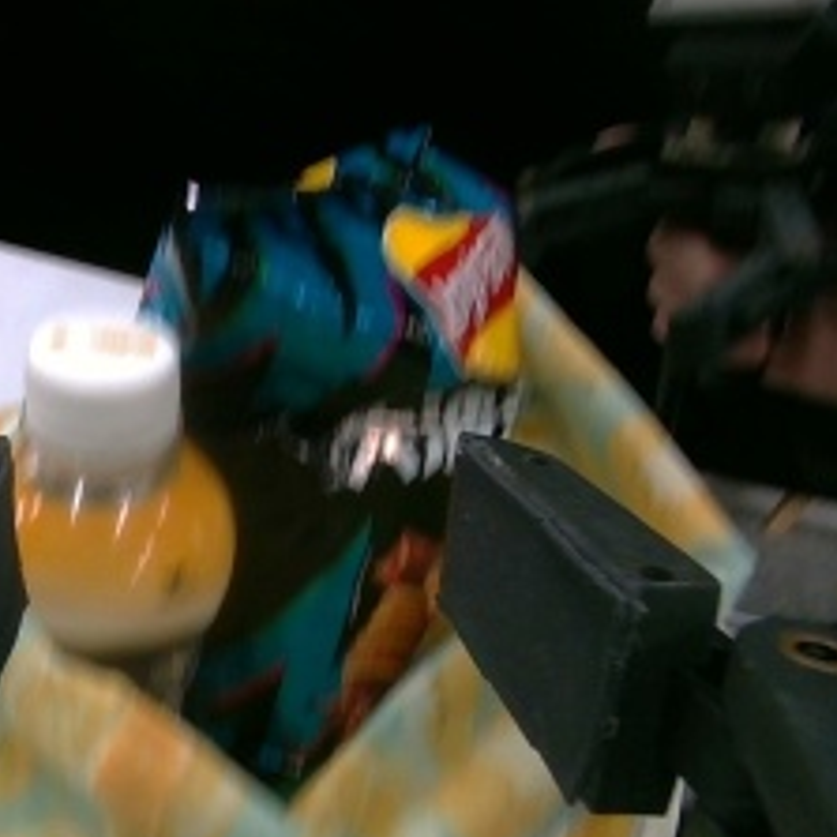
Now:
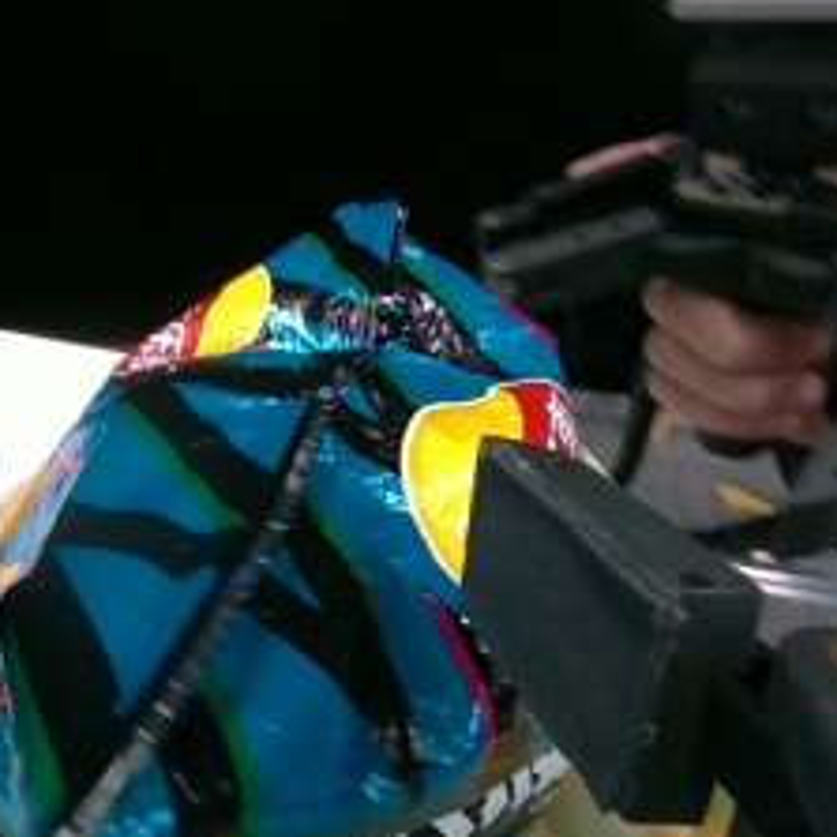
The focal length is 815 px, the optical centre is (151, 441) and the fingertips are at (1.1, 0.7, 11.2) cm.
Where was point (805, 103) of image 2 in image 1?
[741, 77]
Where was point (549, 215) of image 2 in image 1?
[573, 169]
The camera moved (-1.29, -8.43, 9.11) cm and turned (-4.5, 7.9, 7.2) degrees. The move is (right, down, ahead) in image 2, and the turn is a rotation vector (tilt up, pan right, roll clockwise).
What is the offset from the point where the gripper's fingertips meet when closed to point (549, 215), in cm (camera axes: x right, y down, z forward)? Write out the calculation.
Match in image 1: (573, 169)
Lens distortion: small
Without the rotation = (573, 169) rotated by (4.5, -7.9, -7.2) degrees = (411, 70)
Disparity in y = 70 − 215 = -145 px
Pixels from centre = 70 − 441 = -371 px
Depth = (focal length × move down − pixels from centre × move ahead) / disparity = (815 × (-8.43) − (-371) × 9.11) / (-145) = (-6870.45 − (-3379.81)) / (-145) = -3490.64 / (-145) = 24.1 cm
Right of the camera = (x − centre x) × depth / focal length = (549 − 151) × 24.1 / 815 = 11.8 cm
Down from the camera = (y − centre y) × depth / focal length = (215 − 441) × 24.1 / 815 = -6.7 cm
From the fingertips = (right, down, depth) − fingertips = (11.8, -6.7, 24.1) − (1.1, 0.7, 11.2) = (10.7, -7.4, 12.9) cm
Between the fingers? no
